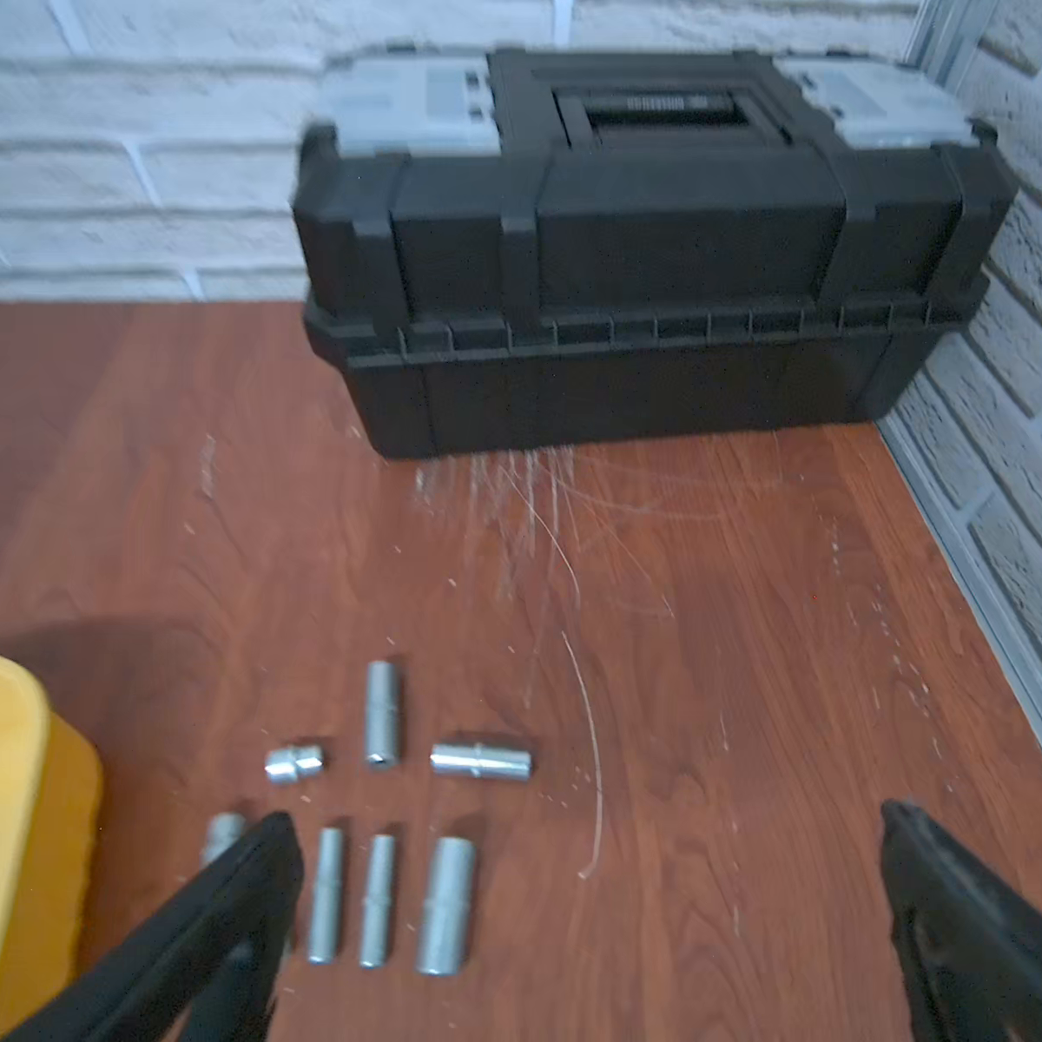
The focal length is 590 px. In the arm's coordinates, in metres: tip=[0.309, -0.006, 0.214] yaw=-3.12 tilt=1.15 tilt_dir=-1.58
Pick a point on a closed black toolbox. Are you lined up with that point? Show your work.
Closed black toolbox: at (638, 253)
Spot straight below the gripper: (574, 962)
Gap right in the picture ≈ 0.022 m
Gap up in the picture ≈ 0.280 m
Picture right, in the arm's axes = (cos(yaw), sin(yaw)) = (cos(-3.12), sin(-3.12)) = (-1.000, -0.022)
Picture up, in the arm's axes = (-sin(yaw), cos(yaw)) = (0.022, -1.000)
Move = gap right * picture right + gap up * picture up = 0.022 * (-1.000, -0.022) + 0.280 * (0.022, -1.000) = (-0.016, -0.280) m
Goal = tip + move = (0.309, -0.006) + (-0.016, -0.280) = (0.293, -0.286) m
Length of the move = sqrt((-0.016)^2 + (-0.280)^2) = 0.280 m
Lined up (within 0.02 m)? 0.280 >= 0.02, so no
